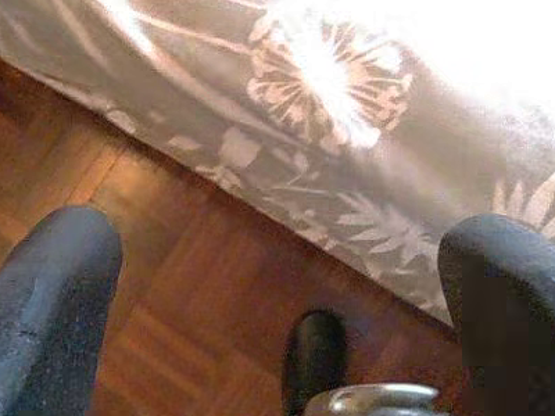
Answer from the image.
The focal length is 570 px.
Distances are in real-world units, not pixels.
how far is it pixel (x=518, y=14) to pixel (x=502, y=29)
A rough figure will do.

9 millimetres

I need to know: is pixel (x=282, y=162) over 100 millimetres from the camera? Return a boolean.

True

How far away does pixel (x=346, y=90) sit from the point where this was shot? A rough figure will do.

260 millimetres

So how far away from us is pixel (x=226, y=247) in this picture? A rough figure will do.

676 millimetres

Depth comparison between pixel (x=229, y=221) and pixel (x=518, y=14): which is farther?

Pixel (x=229, y=221)

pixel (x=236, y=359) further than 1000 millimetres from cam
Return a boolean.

False

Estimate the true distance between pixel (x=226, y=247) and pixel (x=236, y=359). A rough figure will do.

136 millimetres

